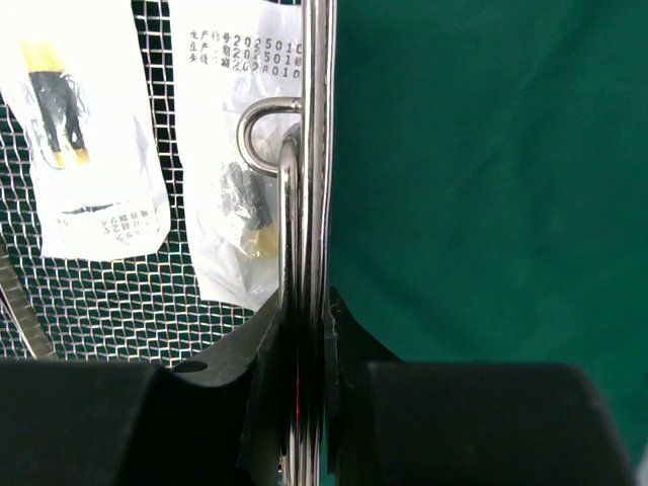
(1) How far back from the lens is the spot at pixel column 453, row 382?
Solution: about 1.3 inches
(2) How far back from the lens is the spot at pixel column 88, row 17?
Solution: about 4.9 inches
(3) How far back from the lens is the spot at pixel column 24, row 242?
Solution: about 6.5 inches
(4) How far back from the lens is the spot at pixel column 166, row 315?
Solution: about 7.0 inches
